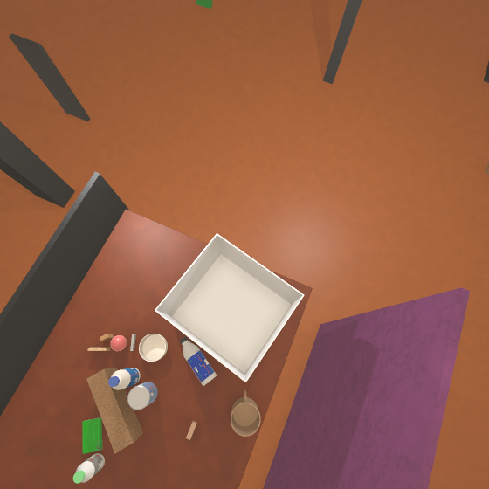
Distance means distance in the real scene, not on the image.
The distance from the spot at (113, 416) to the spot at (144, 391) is 4.6 inches.
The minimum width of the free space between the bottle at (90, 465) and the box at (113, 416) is 3.3 inches.
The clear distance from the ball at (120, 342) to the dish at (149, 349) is 2.1 inches.
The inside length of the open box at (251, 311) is 13.8 inches.
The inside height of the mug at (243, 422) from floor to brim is 4.3 inches.
